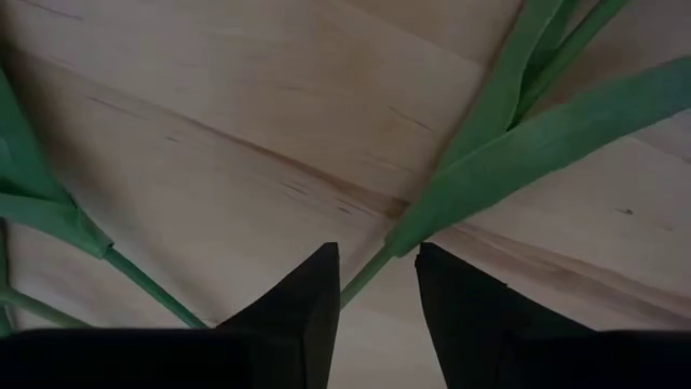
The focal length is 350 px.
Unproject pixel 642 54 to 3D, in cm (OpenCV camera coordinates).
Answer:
(7.8, -3.8, 9.2)

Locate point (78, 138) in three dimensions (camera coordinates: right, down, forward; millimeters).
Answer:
(-89, -19, 114)

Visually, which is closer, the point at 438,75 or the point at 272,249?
the point at 438,75

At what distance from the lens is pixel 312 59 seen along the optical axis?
9.9cm

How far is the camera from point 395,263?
12.6 cm

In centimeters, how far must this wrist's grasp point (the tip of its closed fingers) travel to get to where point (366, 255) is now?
1.7

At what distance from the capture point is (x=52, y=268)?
0.139 meters

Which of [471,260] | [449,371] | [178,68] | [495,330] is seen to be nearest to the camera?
[495,330]

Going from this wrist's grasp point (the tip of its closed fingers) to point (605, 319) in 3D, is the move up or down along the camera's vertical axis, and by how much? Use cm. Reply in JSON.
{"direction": "down", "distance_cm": 2.8}

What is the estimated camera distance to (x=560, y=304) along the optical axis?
0.129 metres

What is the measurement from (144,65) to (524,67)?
0.106m

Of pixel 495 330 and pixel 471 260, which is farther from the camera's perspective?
pixel 471 260

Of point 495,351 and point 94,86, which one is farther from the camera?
point 94,86

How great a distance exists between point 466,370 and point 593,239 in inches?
2.98

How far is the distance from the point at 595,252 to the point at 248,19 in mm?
133

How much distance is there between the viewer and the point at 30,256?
0.448ft

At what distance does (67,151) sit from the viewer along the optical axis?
4.57 inches

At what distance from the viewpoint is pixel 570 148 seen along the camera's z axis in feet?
0.291

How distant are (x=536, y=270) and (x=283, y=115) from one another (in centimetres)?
10.2

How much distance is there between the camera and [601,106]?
3.29 inches

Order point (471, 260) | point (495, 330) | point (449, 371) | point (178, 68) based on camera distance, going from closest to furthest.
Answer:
point (495, 330), point (449, 371), point (178, 68), point (471, 260)

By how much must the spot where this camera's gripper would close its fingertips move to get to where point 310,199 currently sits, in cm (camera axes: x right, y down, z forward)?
(-2.3, -1.8, 0.9)

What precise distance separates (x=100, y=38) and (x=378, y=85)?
81 mm

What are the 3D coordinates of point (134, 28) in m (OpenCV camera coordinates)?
(-0.061, -0.048, 0.098)

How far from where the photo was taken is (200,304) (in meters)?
0.141

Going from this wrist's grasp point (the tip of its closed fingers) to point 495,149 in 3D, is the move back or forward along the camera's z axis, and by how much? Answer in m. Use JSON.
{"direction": "back", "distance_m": 0.018}

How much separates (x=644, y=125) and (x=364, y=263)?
0.090 m
